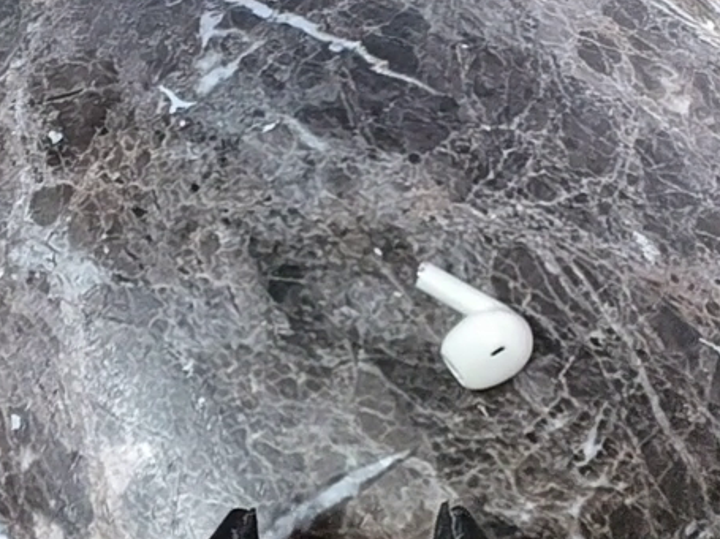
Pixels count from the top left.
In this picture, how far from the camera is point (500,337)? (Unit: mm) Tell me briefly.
From the viewpoint of this photo, point (500,337) is 101 mm away.

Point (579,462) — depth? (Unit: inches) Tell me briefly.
Seen from the camera, point (579,462) lies at a depth of 4.0 in.

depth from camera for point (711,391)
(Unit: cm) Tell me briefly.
Point (711,391) has a depth from the camera of 10.2 cm.

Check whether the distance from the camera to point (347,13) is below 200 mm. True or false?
True

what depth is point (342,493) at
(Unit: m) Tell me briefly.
Relative to the camera, point (342,493) sits at a depth of 0.104 m.

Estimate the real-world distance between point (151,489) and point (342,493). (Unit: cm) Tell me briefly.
The straight-line distance between point (151,489) and point (342,493) is 4.3 cm.

